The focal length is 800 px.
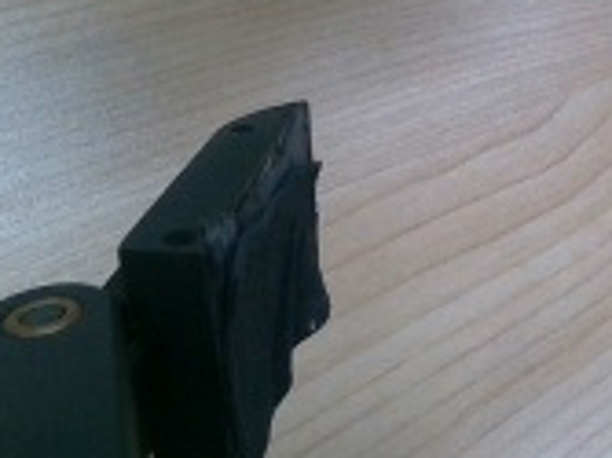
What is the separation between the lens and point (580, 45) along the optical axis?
0.189m

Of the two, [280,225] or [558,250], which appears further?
[558,250]

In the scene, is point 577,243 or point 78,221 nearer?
point 78,221

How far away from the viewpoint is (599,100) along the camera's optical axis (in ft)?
0.619

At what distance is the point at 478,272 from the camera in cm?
17.4

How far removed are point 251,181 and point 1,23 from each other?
9.3cm

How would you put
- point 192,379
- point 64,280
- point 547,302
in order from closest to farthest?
point 192,379
point 64,280
point 547,302

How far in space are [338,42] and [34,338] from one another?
0.114m

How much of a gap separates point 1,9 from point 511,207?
0.361 feet

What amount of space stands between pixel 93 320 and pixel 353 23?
0.378ft

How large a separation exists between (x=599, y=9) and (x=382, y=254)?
89 millimetres

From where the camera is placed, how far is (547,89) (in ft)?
0.606

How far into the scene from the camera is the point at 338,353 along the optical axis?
164 mm

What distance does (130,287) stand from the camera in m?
0.077

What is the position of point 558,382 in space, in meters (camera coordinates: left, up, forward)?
(-0.057, -0.035, 0.175)

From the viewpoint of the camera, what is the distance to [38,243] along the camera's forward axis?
15.3cm

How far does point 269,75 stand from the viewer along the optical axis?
16.8 centimetres

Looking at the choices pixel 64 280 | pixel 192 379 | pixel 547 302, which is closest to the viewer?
pixel 192 379

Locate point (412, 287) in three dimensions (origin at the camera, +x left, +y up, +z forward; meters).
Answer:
(-0.023, -0.012, 0.170)

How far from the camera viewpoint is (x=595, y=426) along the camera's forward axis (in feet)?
0.579

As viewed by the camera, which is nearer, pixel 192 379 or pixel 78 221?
pixel 192 379

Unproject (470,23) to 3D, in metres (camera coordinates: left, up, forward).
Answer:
(-0.039, 0.048, 0.182)
